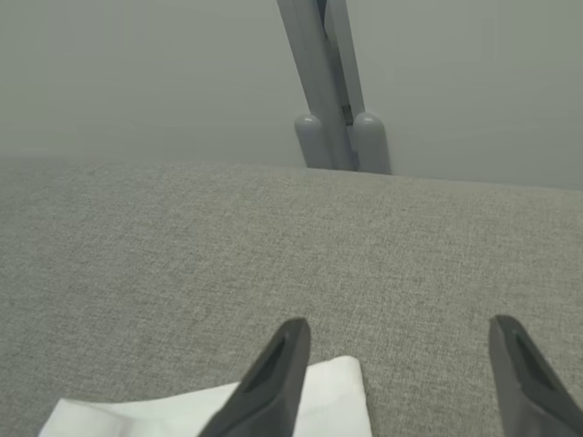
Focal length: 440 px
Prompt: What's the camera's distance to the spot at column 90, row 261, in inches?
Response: 10.6 in

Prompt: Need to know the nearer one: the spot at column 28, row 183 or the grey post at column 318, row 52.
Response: The spot at column 28, row 183

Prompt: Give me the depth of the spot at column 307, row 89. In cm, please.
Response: 55.2 cm

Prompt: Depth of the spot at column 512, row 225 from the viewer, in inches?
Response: 8.2 in

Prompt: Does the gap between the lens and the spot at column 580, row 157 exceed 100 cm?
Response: No

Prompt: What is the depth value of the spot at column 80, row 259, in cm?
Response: 27.5 cm

